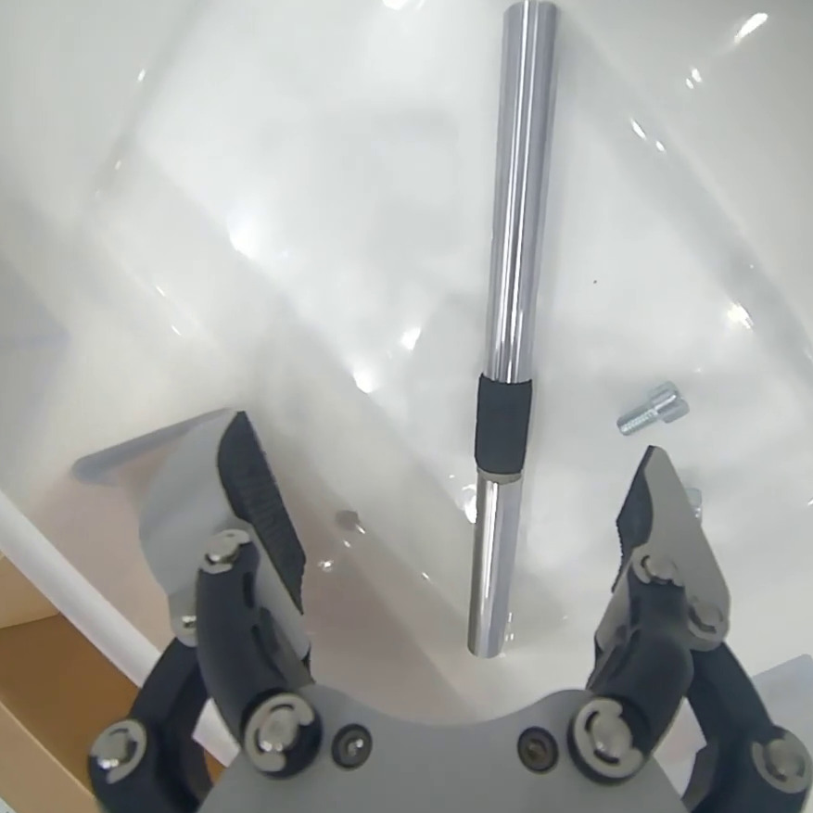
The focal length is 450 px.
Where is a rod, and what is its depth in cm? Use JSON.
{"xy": [530, 24], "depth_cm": 11.7}
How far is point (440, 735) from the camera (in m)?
0.06
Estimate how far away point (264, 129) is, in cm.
14.9
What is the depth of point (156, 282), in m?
0.18
